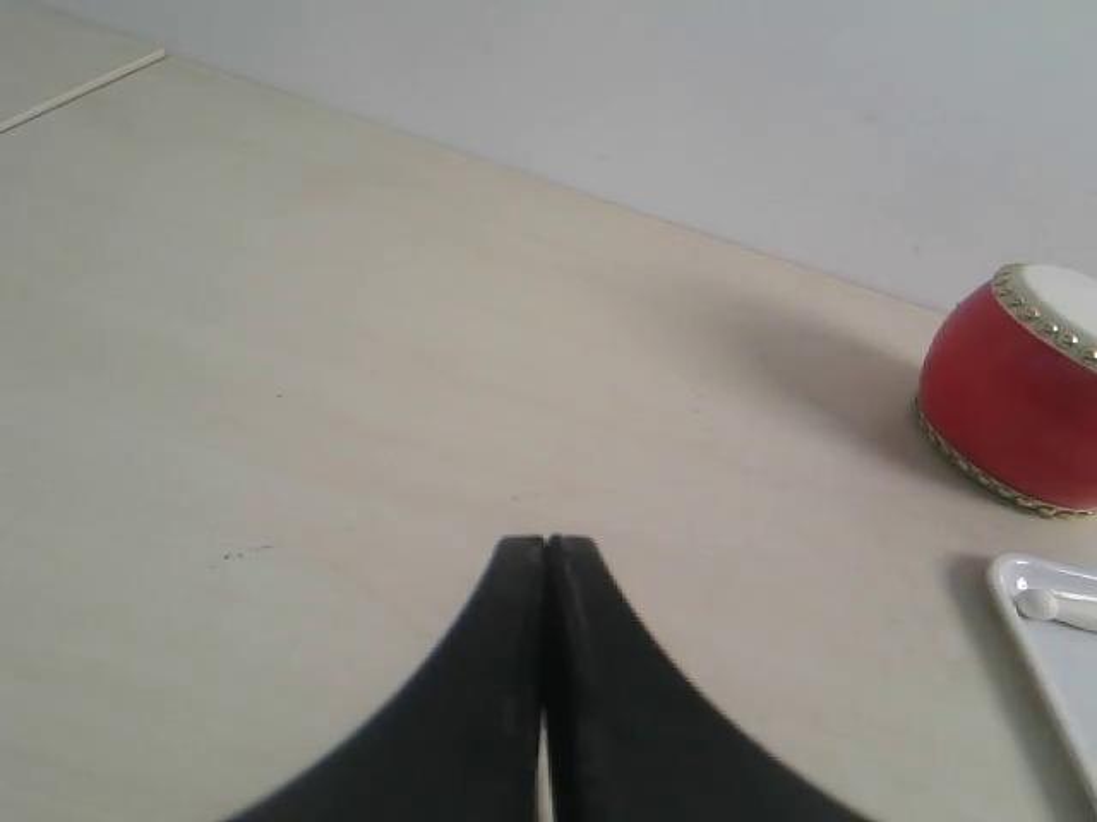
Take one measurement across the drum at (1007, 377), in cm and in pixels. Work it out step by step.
True size ~ 13.5 cm
Edges: (1007, 266), (1007, 499)
Size in the image = 499 - 266 = 233 px
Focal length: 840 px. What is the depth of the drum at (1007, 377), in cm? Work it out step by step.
Distance = focal length * true size / size in the image = 840 * 13.5 / 233 = 48.7 cm
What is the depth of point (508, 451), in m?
0.402
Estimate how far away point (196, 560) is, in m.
0.308
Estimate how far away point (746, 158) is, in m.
0.630
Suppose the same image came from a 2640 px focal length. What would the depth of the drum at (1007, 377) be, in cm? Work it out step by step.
Distance = focal length * true size / size in the image = 2640 * 13.5 / 233 = 153.0 cm
